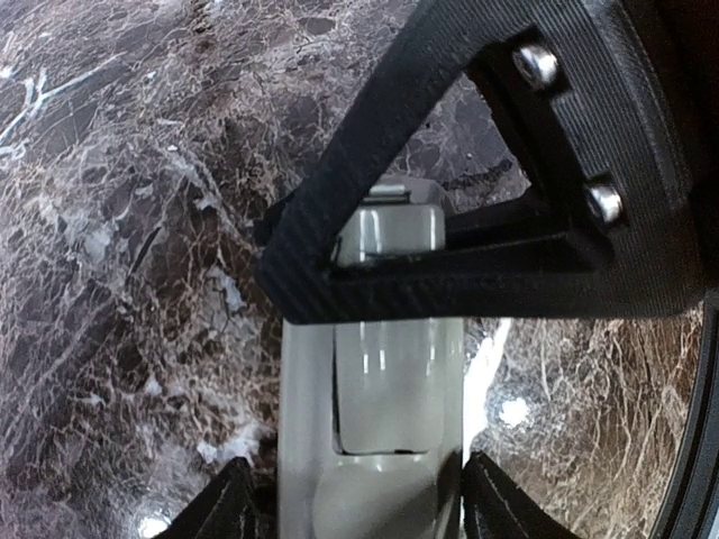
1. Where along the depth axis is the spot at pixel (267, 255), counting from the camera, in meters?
0.073 m
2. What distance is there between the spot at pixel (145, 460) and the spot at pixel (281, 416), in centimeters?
4.8 cm
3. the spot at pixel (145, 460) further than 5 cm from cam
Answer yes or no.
Yes
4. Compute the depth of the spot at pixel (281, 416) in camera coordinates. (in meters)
0.089 m
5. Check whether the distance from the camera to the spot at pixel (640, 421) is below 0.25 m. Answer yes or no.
Yes
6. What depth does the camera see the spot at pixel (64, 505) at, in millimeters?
82 mm
